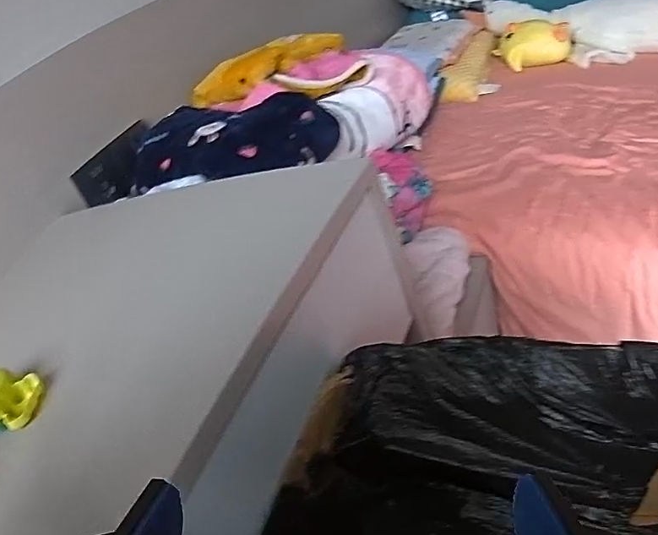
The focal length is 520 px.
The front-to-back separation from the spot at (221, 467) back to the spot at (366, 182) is 16 cm.
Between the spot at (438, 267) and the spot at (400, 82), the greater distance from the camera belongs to the spot at (400, 82).
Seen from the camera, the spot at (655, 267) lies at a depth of 66 cm.
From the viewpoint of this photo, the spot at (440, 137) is 107 cm away.
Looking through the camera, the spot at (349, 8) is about 144 cm away.
